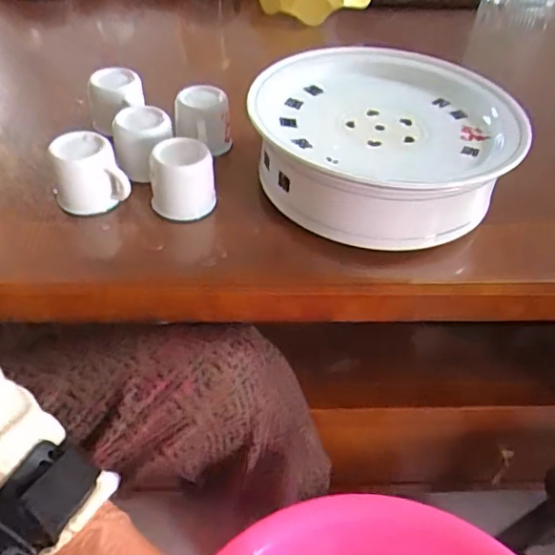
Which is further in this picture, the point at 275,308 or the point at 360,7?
the point at 360,7

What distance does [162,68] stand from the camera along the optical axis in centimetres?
97.8

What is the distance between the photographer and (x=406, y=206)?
1.304ft

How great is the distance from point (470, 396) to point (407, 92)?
0.324 m

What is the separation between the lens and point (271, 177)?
0.453 meters

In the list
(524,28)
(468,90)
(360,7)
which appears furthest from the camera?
(524,28)

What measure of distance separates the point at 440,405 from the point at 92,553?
41.3 cm

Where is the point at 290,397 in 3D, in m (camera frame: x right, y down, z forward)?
(0.012, 0.107, 0.488)

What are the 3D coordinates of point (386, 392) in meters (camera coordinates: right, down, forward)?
(0.118, 0.125, 0.591)

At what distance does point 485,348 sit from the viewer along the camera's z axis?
656 mm

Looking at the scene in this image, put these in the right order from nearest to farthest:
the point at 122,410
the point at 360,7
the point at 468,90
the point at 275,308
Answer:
the point at 122,410, the point at 275,308, the point at 468,90, the point at 360,7

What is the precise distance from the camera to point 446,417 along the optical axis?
597mm

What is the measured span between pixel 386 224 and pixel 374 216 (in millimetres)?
13

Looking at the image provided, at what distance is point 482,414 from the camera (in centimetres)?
59.2

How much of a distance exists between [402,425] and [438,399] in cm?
5.3

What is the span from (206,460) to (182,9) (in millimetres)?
753

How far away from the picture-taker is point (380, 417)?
0.588m

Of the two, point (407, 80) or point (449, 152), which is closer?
point (449, 152)

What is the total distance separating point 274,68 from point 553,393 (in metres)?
0.444

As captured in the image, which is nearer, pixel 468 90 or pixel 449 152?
pixel 449 152

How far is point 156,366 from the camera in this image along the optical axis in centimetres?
39.8

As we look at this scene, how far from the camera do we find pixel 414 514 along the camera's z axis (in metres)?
0.424

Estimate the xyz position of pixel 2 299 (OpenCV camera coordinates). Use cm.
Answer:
(-20.6, 1.7, 40.8)
